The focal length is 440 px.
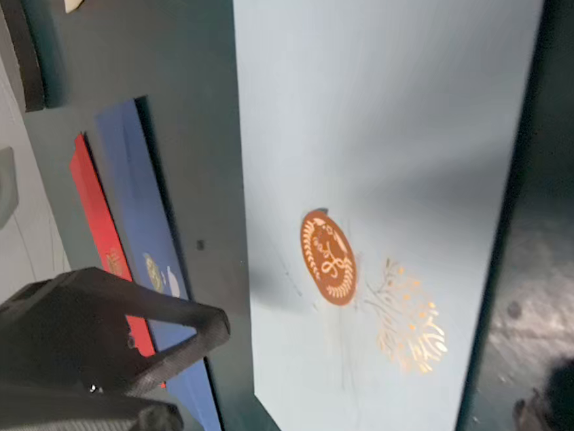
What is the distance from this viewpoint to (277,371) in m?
0.21

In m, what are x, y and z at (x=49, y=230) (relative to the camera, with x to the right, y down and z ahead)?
(-0.381, 0.020, 0.768)

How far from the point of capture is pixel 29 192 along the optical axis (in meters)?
0.75

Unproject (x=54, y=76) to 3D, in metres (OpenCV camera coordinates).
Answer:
(-0.217, -0.125, 0.438)

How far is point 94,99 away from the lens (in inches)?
13.57

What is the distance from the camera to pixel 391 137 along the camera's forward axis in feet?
0.37

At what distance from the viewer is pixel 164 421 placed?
10.8 centimetres

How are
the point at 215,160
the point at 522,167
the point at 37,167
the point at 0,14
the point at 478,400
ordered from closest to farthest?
the point at 522,167
the point at 478,400
the point at 215,160
the point at 0,14
the point at 37,167

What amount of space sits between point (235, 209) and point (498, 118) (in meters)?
0.13

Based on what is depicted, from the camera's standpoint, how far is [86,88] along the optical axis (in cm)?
35.3

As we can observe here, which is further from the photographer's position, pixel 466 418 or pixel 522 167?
pixel 466 418

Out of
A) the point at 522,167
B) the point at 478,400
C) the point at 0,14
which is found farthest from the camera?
the point at 0,14

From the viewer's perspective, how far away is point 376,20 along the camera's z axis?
10.6 cm

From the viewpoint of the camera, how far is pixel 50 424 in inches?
5.99

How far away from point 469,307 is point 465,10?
65 millimetres

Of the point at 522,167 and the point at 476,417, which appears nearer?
the point at 522,167

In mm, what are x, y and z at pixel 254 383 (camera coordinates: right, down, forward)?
(-14, 79, 234)

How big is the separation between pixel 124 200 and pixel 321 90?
24.8cm

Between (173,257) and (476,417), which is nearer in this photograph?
(476,417)

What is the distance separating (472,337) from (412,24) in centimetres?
7.3

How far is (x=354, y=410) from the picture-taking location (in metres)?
0.16

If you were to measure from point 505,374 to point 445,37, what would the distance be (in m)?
0.07

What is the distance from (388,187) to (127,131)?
0.22 metres
